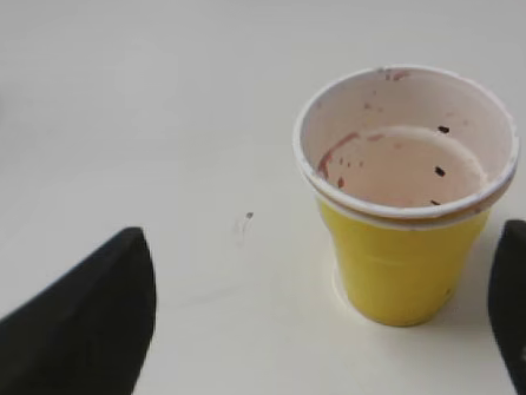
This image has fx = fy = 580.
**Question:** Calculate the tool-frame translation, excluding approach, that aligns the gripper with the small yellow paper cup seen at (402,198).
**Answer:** Move 3.4 cm to the right and 4.5 cm down.

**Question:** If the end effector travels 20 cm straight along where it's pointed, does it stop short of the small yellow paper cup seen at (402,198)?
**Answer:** No

